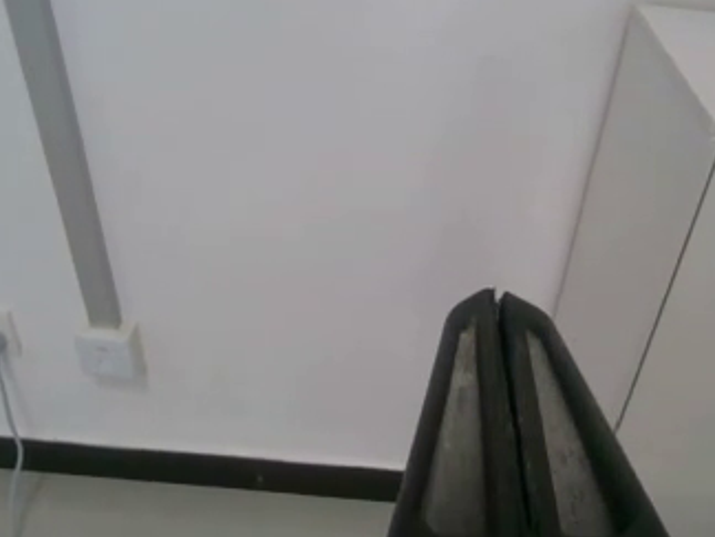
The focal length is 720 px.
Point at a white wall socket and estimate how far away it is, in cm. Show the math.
Pixel: (111, 348)
Edges: (79, 357), (140, 350)
Size in the image = √((140 − 79)² + (357 − 350)²) = 61 px
Real size ≈ 7.0 cm
Depth = focal length × real size ÷ size in the image = 720 × 7.0 ÷ 61 = 82.6 cm
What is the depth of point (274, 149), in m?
0.669
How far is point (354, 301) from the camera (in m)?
0.774
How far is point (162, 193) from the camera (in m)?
0.695
